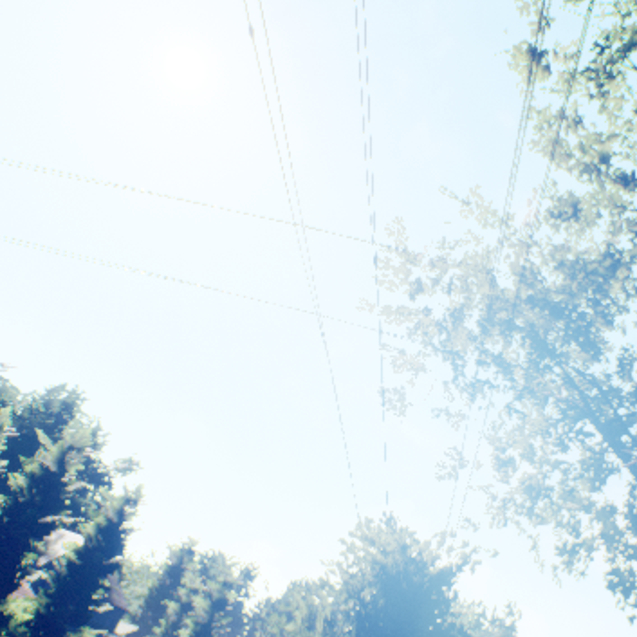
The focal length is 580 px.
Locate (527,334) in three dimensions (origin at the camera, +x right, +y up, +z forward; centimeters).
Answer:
(699, -62, 1834)

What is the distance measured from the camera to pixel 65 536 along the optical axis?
60.4m

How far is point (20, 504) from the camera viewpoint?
2524 cm

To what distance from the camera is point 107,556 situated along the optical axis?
30.9m

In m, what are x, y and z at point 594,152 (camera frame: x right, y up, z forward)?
(7.83, 4.54, 16.01)

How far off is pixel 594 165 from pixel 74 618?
1208 inches

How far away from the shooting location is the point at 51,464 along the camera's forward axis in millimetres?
27606

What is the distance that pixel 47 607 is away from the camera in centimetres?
2855

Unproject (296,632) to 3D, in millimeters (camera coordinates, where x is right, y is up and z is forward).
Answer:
(-293, -4706, 8141)

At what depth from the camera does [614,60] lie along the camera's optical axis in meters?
13.5

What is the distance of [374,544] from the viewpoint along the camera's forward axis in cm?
805

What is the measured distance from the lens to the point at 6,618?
2322 cm

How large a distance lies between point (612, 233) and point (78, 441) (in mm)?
24140

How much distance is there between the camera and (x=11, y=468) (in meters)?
69.5
